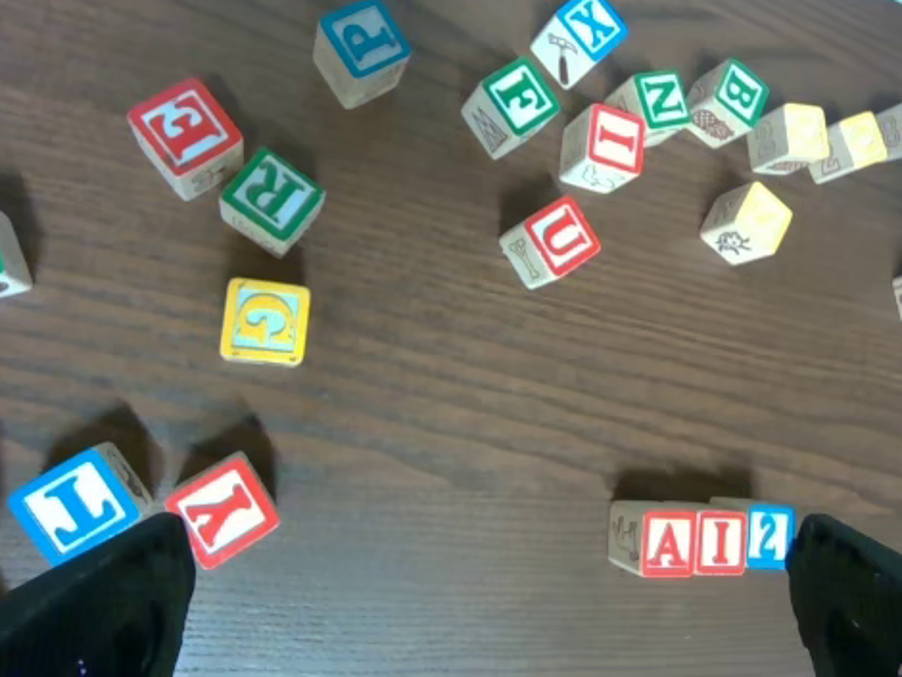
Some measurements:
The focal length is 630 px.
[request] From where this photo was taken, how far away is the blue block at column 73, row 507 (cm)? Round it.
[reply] Approx. 21 cm
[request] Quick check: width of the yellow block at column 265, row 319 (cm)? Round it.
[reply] Approx. 3 cm
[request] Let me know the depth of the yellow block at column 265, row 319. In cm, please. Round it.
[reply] Approx. 24 cm
